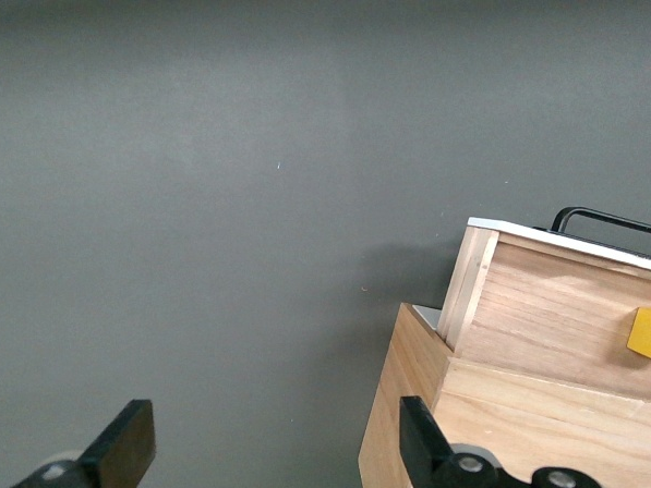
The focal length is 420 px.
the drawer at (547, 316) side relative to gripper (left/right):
right
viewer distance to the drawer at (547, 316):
47.0 centimeters
